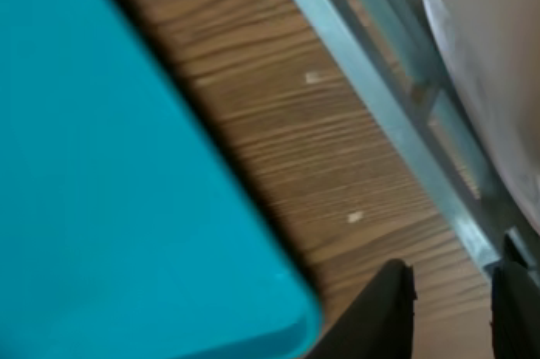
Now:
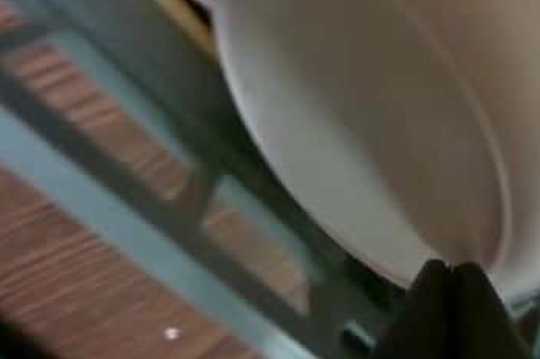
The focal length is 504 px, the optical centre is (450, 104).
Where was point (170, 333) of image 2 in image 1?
[352, 217]
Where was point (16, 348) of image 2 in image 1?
[254, 197]
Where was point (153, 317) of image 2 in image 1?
[345, 201]
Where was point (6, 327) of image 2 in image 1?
[251, 179]
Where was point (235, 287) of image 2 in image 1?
[444, 170]
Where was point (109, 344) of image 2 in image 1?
[311, 212]
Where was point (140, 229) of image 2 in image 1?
[394, 110]
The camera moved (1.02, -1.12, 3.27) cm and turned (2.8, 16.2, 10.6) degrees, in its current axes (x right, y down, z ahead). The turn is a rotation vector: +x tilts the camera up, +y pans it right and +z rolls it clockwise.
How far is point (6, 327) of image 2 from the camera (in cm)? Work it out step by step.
Same point in image 1: (251, 179)
Lens distortion: small
With the camera's turn undone = (251, 179) rotated by (-2.8, -16.2, -10.6) degrees = (82, 276)
Shift in x = 82 - 6 = 76 px
Pixels from centre = 82 - 450 = -368 px
Depth = (focal length * move right - pixels from centre * move ahead) / shift = (504 * 1.02 - (-368) * 3.27) / 76 = (514.08 - (-1203.36)) / 76 = 1717.44 / 76 = 22.6 cm
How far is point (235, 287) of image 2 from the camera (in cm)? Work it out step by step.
Same point in image 1: (444, 170)
Lens distortion: small
With the camera's turn undone = (444, 170) rotated by (-2.8, -16.2, -10.6) degrees = (313, 212)
Shift in x = 313 - 235 = 78 px
Pixels from centre = 313 - 450 = -137 px
Depth = (focal length * move right - pixels from centre * move ahead) / shift = (504 * 1.02 - (-137) * 3.27) / 78 = (514.08 - (-447.99)) / 78 = 962.07 / 78 = 12.3 cm
